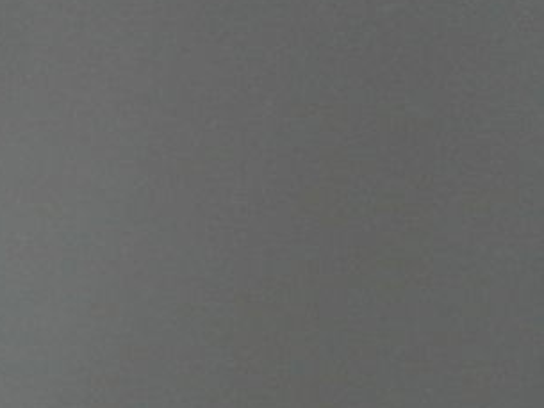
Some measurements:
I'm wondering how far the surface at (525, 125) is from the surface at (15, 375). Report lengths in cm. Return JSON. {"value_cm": 21.6}
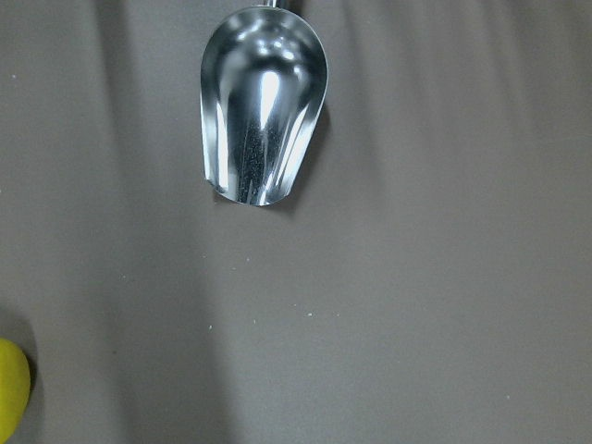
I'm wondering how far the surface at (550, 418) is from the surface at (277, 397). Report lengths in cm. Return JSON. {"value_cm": 23.2}
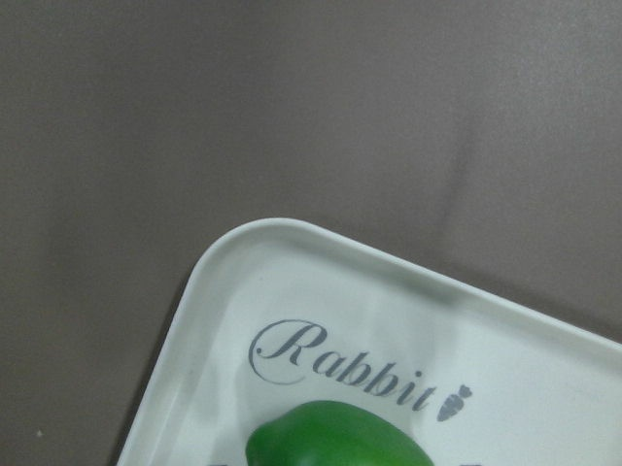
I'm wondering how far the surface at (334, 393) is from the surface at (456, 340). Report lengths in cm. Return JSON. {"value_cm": 5.4}
